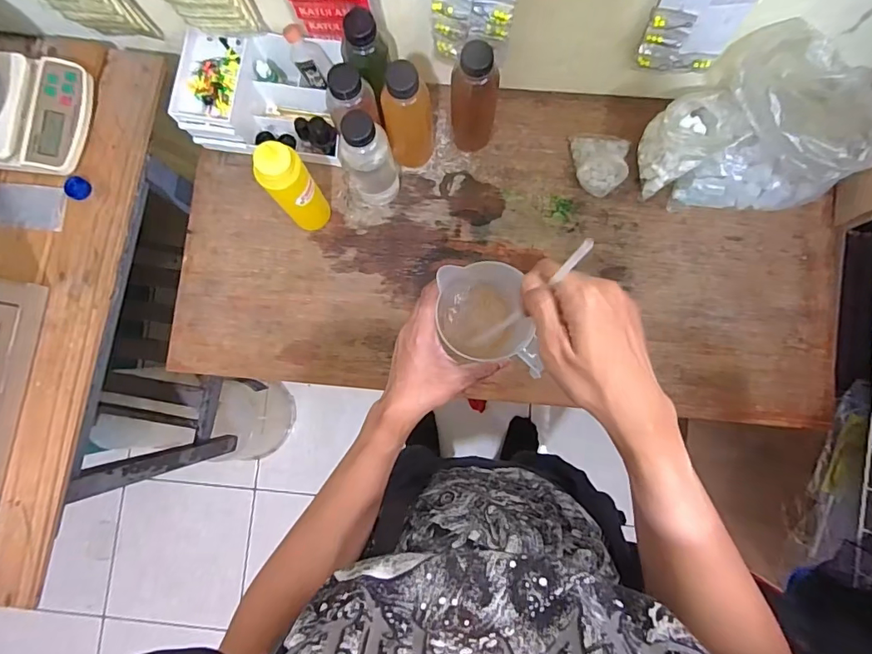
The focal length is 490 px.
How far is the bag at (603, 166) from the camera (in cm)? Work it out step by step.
Endpoints: (599, 135), (599, 197)
Physical size ≈ 9.5 cm
Size in the image = 197 - 135 = 62 px
Distance from the camera = focal length · physical size / size in the image = 490 · 9.5 / 62 = 75.1 cm
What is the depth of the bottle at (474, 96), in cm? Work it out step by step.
Endpoints: (476, 39), (472, 152)
Physical size ≈ 16.0 cm
Size in the image = √((476 - 472)² + (152 - 39)²) = 113 px
Distance from the camera = focal length · physical size / size in the image = 490 · 16.0 / 113 = 69.4 cm
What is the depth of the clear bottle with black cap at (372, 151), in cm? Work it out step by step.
Endpoints: (348, 111), (384, 205)
Physical size ≈ 14.1 cm
Size in the image = √((384 - 348)² + (205 - 111)²) = 101 px
Distance from the camera = focal length · physical size / size in the image = 490 · 14.1 / 101 = 68.4 cm
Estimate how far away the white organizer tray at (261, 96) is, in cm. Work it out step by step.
Endpoints: (169, 98), (325, 97)
Physical size ≈ 23.7 cm
Size in the image = √((325 - 169)² + (98 - 97)²) = 156 px
Distance from the camera = focal length · physical size / size in the image = 490 · 23.7 / 156 = 74.4 cm
